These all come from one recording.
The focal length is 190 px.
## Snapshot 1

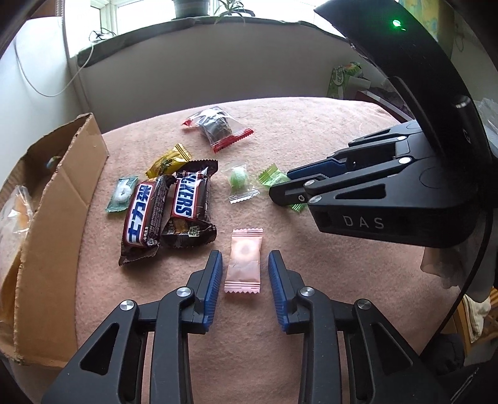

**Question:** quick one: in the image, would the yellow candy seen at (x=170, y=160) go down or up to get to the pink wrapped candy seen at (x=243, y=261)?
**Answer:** down

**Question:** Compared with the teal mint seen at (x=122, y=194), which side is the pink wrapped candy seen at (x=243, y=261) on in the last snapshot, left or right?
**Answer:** right

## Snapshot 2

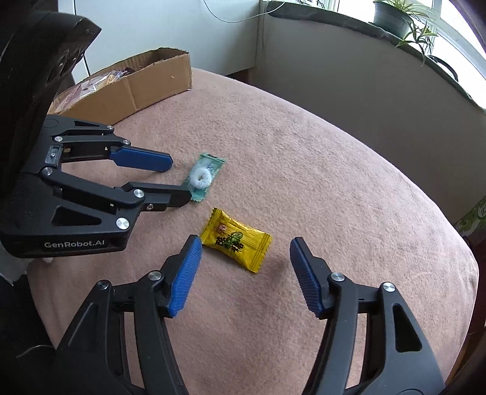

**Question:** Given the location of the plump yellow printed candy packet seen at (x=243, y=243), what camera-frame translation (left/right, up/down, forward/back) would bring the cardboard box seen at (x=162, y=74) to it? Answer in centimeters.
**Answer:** right by 11.4 centimetres, down by 19.9 centimetres, back by 8.6 centimetres

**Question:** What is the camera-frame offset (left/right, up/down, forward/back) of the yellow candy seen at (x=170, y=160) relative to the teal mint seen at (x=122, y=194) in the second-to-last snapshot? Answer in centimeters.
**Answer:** right by 4.6 centimetres, up by 3.1 centimetres, forward by 1.0 centimetres

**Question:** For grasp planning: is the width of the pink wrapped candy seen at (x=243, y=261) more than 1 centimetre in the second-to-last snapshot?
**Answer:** yes

